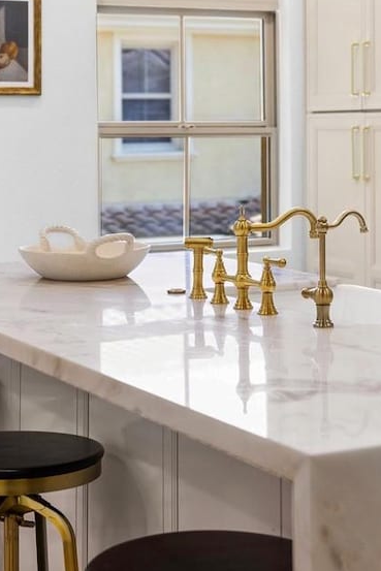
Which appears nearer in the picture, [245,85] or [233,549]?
[233,549]

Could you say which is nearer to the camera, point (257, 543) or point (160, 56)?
point (257, 543)

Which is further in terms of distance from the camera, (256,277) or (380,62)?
(380,62)

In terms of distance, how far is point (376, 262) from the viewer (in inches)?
193

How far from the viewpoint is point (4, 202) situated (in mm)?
4702

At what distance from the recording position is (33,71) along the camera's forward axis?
4.68 m

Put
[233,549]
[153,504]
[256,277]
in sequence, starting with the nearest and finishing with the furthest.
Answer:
[233,549]
[153,504]
[256,277]

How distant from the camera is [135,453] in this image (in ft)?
7.89

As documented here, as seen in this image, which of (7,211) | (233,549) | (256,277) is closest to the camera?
(233,549)

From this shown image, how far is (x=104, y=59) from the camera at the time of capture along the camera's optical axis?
5081 millimetres

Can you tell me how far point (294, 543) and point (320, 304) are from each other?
3.28 feet

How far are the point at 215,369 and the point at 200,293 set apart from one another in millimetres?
921

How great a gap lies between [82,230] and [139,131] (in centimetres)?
55

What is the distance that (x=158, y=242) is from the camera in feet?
17.1

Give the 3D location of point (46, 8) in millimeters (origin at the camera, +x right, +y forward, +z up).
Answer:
(-582, 4697, 1122)

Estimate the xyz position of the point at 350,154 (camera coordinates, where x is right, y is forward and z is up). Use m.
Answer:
(0.69, 5.02, 0.56)

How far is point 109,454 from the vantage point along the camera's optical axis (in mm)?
2523

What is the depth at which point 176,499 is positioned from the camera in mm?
2245

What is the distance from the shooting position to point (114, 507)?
2.51 m

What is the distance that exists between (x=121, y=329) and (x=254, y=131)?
10.1 ft

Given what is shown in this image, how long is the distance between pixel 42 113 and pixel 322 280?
2.55m

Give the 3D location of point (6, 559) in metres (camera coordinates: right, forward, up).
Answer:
(-0.37, 2.41, -0.55)

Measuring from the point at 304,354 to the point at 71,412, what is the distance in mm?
812
